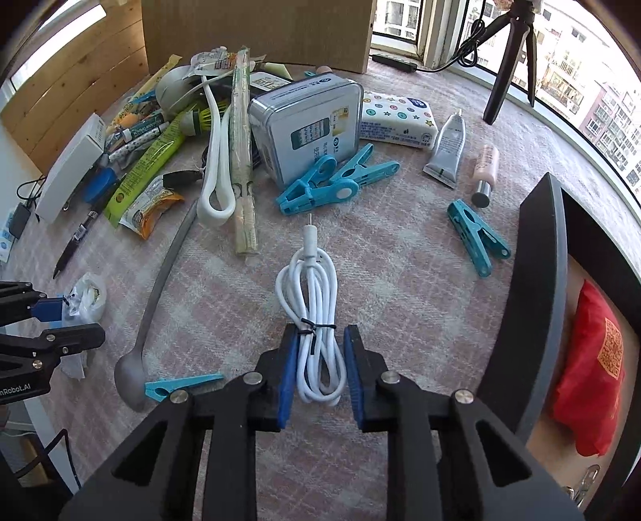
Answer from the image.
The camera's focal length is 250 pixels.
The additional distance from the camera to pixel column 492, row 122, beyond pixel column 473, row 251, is 2.5in.
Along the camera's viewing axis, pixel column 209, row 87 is 6.1in out.
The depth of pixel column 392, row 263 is 5.6in.
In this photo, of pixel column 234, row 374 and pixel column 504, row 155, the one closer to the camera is pixel column 234, row 374.
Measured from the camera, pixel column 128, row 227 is 6.0in away.
